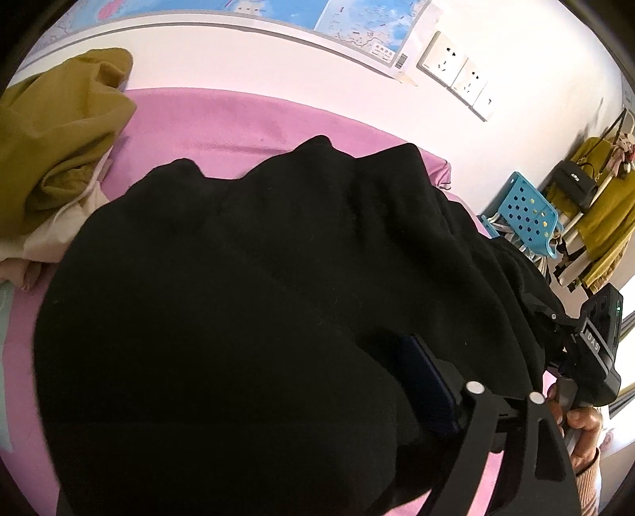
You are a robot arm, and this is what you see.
pixel (322,74) camera depth ... 257 mm.
range to pixel (445,126) ... 374 mm.
distant one of pixel (431,172), pixel (500,191) ... Pixel (500,191).
pixel (455,132) ↔ pixel (431,172) distance ... 110 mm.
pixel (322,74) to pixel (500,191) dist ... 727 mm.
pixel (251,82) z distance from camera ... 239 mm.
pixel (445,126) / pixel (127,170) distance ... 520 mm.
